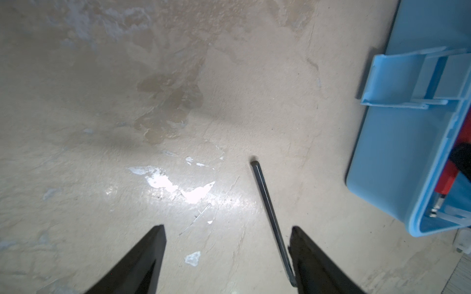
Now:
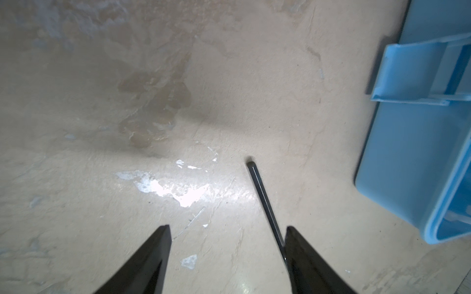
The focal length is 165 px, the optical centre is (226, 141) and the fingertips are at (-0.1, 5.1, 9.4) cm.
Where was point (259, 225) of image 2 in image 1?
[260, 223]
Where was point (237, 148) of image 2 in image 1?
[242, 148]
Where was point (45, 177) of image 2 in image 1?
[61, 169]
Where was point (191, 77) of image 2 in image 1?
[204, 80]
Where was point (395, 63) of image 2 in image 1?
[382, 71]
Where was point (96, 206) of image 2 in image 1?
[107, 200]
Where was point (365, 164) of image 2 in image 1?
[356, 164]
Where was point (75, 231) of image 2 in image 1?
[85, 225]
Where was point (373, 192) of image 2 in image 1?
[364, 191]
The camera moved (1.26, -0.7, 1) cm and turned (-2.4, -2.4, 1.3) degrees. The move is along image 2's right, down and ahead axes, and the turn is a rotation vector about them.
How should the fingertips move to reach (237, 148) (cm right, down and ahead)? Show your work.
In image 1: (242, 148)
Lens distortion: small
Without the rotation = (242, 148) rotated by (2.4, 2.4, -1.3) degrees = (249, 141)
Shift in x = 249 − 237 = 12 px
Pixels from centre = 249 − 226 = 23 px
Depth = (focal length × move right − pixels from centre × move ahead) / shift = (165 × 1.26 − 23 × 1) / 12 = (207.9 − 23) / 12 = 184.9 / 12 = 15.4 cm
Right of the camera = (x − centre x) × depth / focal length = (237 − 226) × 15.4 / 165 = 1.0 cm
Down from the camera = (y − centre y) × depth / focal length = (148 − 141) × 15.4 / 165 = 0.7 cm
From the fingertips = (right, down, depth) − fingertips = (1.0, 0.7, 15.4) − (-0.1, 5.1, 9.4) = (1.1, -4.4, 6.0) cm
Would closing now pinch that exact spot? no
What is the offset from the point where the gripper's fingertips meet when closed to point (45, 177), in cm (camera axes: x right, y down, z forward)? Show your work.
In image 1: (61, 169)
Lens distortion: small
Without the rotation = (61, 169) rotated by (2.4, 2.4, -1.3) degrees = (76, 164)
Shift in x = 76 − 45 = 31 px
Pixels from centre = 76 − 226 = -150 px
Depth = (focal length × move right − pixels from centre × move ahead) / shift = (165 × 1.26 − (-150) × 1) / 31 = (207.9 − (-150)) / 31 = 357.9 / 31 = 11.5 cm
Right of the camera ≈ -12.7 cm
Down from the camera ≈ 2.3 cm
From the fingertips = (right, down, depth) − fingertips = (-12.7, 2.3, 11.5) − (-0.1, 5.1, 9.4) = (-12.6, -2.8, 2.1) cm
Would closing now pinch that exact spot? no
